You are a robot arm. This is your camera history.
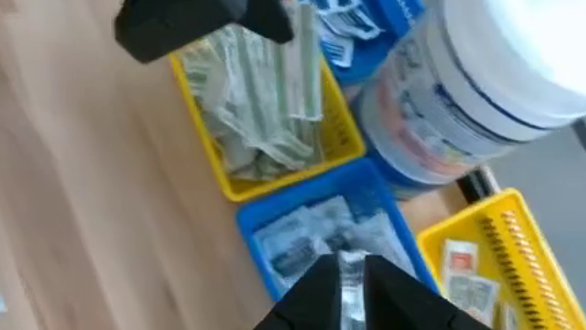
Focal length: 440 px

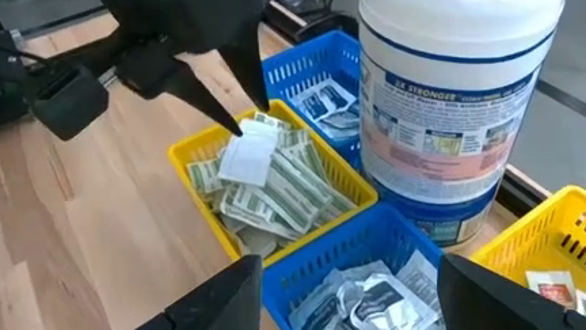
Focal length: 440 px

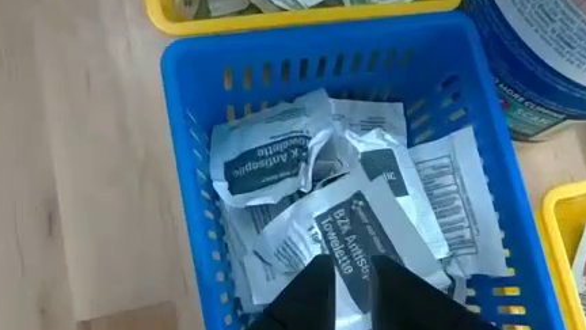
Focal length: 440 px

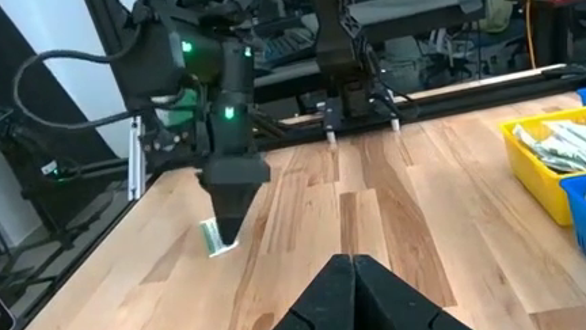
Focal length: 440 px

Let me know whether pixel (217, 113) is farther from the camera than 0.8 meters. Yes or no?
no
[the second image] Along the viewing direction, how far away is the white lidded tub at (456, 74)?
It's roughly 0.220 meters from the lens.
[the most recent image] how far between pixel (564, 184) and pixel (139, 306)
About 0.390 meters apart.
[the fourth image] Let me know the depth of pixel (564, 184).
0.331 meters.
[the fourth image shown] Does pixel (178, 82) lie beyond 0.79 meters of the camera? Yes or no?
no
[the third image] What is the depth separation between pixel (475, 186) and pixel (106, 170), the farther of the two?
My estimate is 0.030 meters.
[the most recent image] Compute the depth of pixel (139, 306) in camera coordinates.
Its depth is about 0.419 meters.
